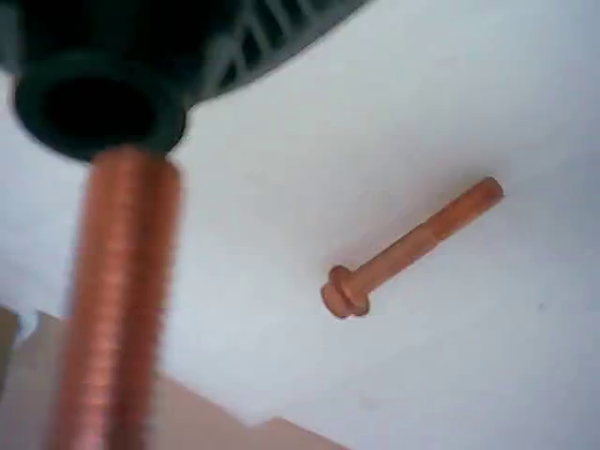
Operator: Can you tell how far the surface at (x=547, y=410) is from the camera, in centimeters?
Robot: approx. 22.5 cm
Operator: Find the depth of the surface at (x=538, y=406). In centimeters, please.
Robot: approx. 22.7 cm
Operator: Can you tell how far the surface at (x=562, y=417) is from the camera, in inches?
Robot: approx. 8.8 in
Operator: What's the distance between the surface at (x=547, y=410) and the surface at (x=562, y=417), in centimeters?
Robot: approx. 0.8 cm
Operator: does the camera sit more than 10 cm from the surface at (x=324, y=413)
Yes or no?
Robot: yes
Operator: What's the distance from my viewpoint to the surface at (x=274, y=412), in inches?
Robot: approx. 9.1 in
